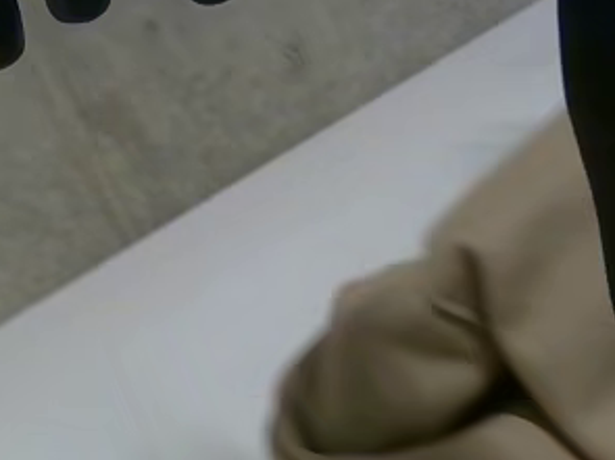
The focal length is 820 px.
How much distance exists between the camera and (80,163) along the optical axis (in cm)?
66.3

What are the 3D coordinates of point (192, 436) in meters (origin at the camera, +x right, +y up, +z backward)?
(-0.058, -0.105, -0.404)

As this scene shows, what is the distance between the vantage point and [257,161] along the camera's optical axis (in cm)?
73.6

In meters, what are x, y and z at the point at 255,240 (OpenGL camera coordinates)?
(-0.039, -0.008, -0.596)

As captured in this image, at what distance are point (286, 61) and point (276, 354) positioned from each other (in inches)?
14.40

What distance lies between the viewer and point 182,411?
0.43 metres

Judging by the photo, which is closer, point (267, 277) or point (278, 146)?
point (267, 277)

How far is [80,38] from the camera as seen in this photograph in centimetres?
65.1

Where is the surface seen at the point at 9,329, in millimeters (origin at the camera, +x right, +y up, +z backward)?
(-236, -79, -626)

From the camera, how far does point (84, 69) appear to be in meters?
0.66

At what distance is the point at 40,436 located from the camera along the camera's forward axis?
0.46 meters

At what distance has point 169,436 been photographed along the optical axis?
41.2cm

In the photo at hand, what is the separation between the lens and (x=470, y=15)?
832mm

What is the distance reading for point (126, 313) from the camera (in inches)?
22.38

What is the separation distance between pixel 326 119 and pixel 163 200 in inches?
6.74

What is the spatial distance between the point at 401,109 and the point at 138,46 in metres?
0.23

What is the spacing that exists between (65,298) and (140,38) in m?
0.22

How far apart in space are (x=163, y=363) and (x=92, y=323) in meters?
0.12

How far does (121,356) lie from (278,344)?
0.12m
